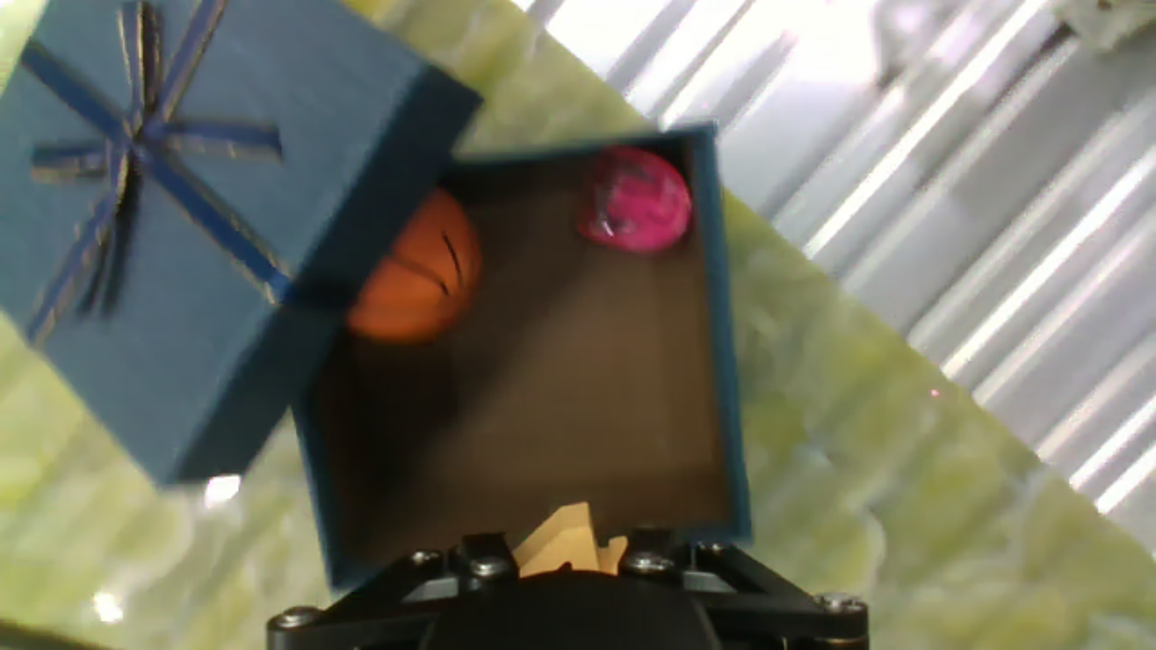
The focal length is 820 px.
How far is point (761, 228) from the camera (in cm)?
34.5
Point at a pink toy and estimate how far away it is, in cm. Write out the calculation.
Position in the image: (636, 219)
Edge pixels: (628, 249), (652, 153)
Apparent span = √((652 - 628)² + (249 - 153)²) = 99 px
True span ≈ 3.9 cm
Distance from the camera = focal length × true span / apparent span = 820 × 3.9 / 99 = 32.3 cm
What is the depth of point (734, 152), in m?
0.339
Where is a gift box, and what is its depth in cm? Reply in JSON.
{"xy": [242, 125], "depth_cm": 24.2}
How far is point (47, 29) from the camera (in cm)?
27.9
